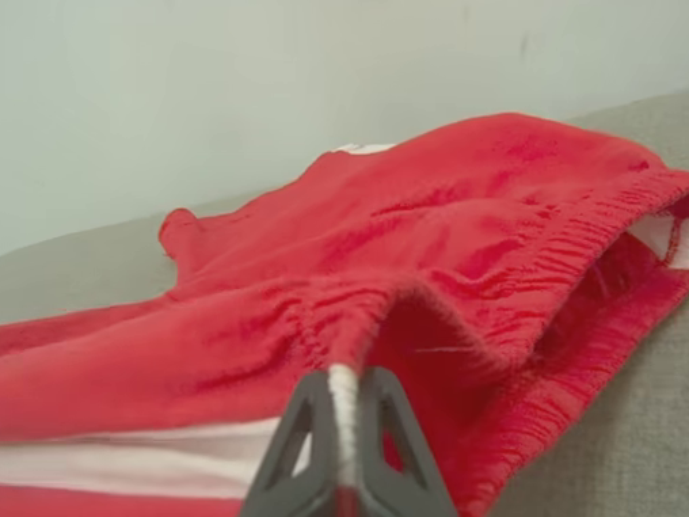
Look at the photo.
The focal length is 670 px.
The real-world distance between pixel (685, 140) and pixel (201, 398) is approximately 25 cm.
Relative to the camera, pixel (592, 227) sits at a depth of 20 cm.
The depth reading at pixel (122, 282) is 44 cm.
